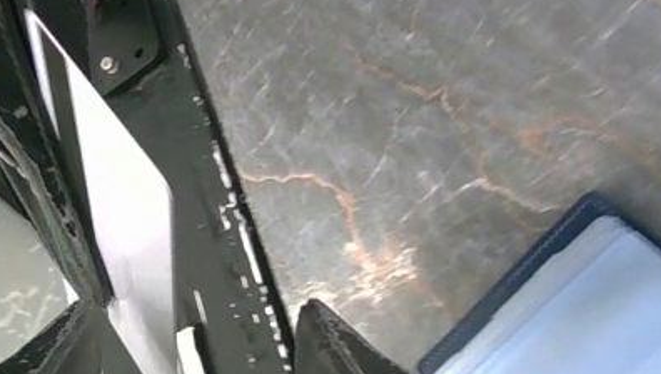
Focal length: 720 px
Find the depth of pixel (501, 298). 311 millimetres
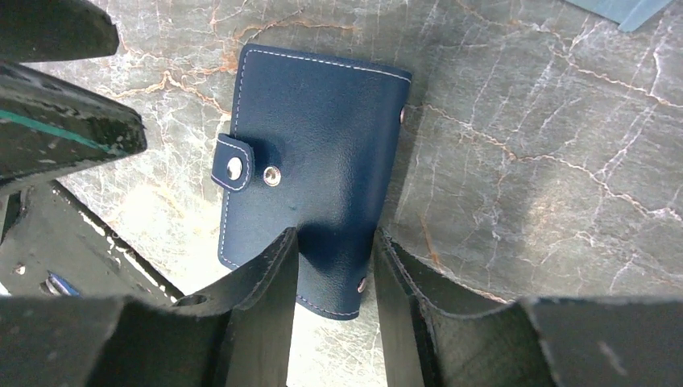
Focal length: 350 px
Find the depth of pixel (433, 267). 146 millimetres
